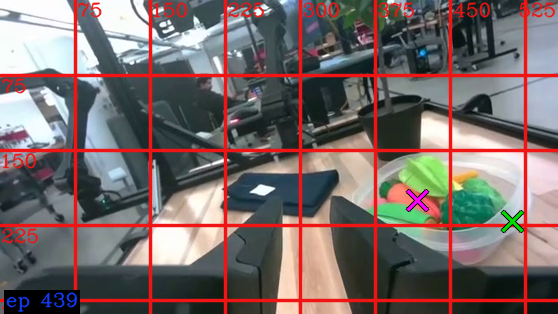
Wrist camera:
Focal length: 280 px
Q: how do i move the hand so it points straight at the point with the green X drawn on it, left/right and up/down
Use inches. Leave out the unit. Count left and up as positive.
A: [-8.0, -3.5]
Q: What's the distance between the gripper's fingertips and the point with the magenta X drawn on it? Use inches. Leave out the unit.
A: 11.0
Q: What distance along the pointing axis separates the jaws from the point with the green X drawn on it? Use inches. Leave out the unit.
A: 5.0
